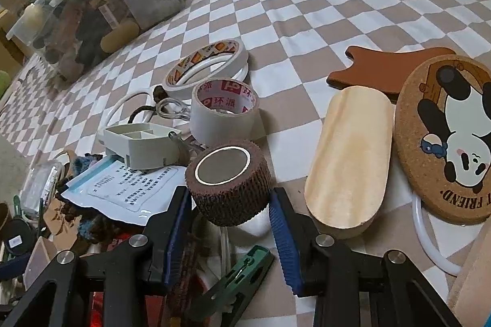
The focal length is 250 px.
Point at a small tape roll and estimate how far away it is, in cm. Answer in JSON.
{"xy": [229, 177], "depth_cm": 10.7}
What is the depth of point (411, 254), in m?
0.087
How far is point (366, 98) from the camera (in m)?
0.127
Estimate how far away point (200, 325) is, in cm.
9.2
